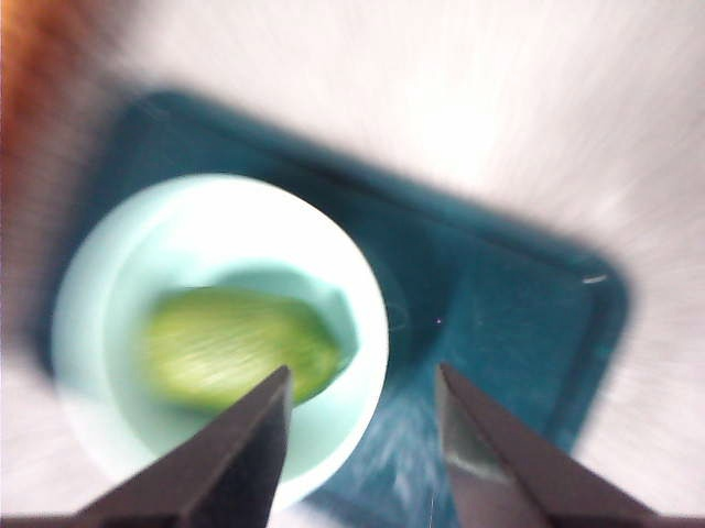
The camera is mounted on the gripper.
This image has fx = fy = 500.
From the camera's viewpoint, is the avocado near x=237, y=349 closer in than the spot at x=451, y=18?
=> yes
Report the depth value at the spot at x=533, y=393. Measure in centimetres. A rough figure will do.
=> 22cm
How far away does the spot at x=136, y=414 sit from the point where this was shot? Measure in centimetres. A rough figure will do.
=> 20cm
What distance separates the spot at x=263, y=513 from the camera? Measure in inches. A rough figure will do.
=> 4in
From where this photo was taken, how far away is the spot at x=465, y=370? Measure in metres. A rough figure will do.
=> 0.22m
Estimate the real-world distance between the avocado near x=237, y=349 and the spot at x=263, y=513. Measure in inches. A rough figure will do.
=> 3in
